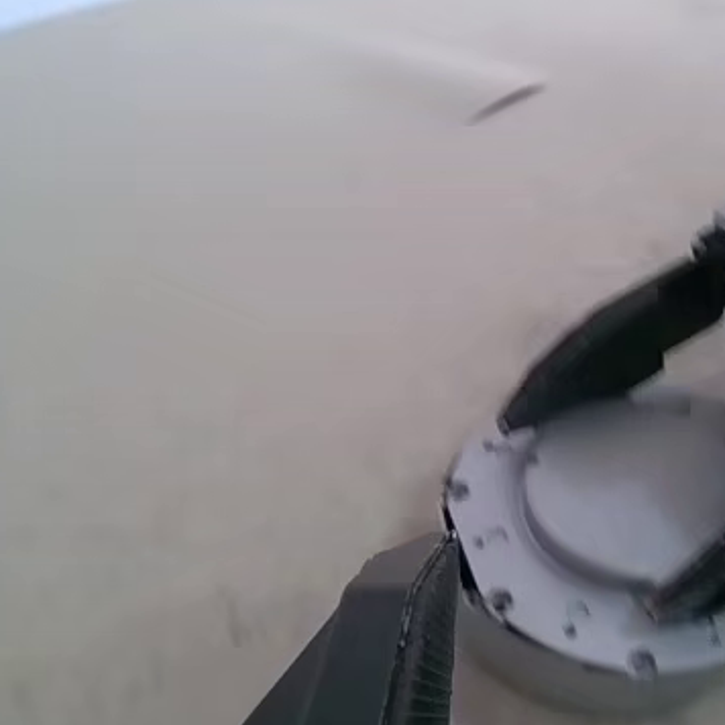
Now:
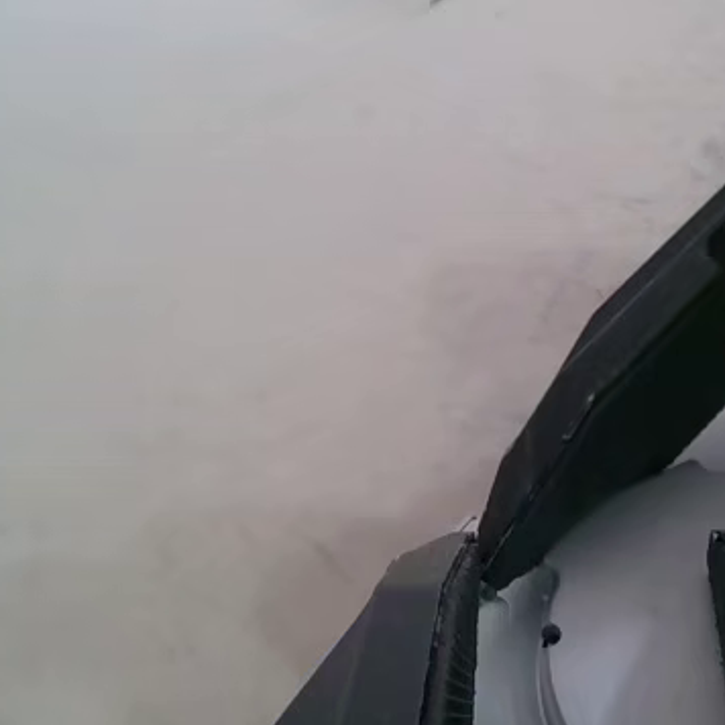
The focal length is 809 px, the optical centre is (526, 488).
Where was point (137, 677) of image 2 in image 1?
[276, 535]
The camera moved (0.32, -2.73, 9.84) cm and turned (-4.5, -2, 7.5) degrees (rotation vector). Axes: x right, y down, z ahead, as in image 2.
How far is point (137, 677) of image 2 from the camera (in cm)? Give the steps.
Match in image 1: (276, 535)
Lens distortion: small
Corrected for the turn = (276, 535) rotated by (4.5, 2, -7.5) degrees = (311, 501)
Disparity in y = 501 - 677 = -176 px
Pixels from centre = 501 - 488 = 13 px
Depth = (focal length · move down - pixels from centre · move ahead) / disparity = (809 · (-2.73) - 13 · 9.84) / (-176) = (-2208.57 - 127.92) / (-176) = -2336.49 / (-176) = 13.3 cm
